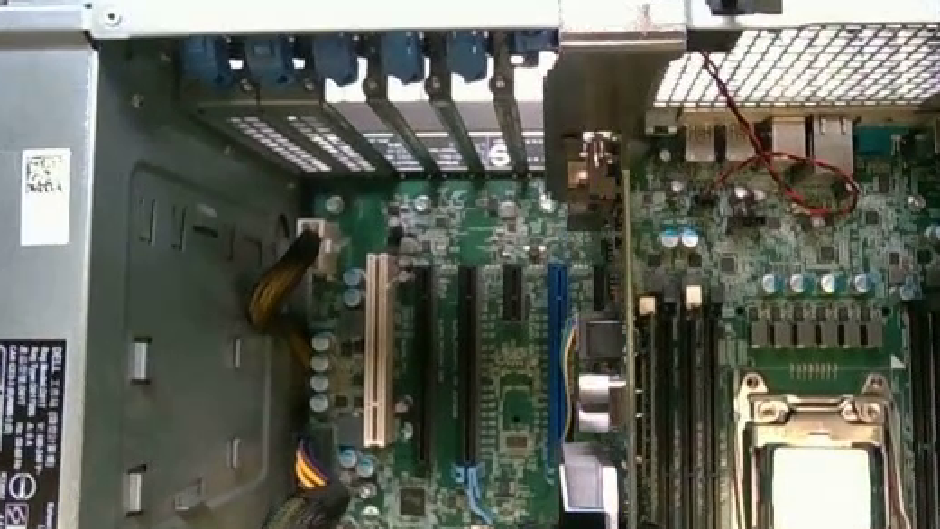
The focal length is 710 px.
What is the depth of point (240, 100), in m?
0.229
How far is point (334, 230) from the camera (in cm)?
32.8
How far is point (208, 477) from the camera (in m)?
0.251
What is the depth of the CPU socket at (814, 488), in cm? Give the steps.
Real size ~ 7.4 cm
Endpoints: (735, 488), (903, 490)
Size in the image = sqrt((903 - 735)**2 + (490 - 488)**2) = 168 px
Depth = focal length * real size / size in the image = 710 * 7.4 / 168 = 31.3 cm
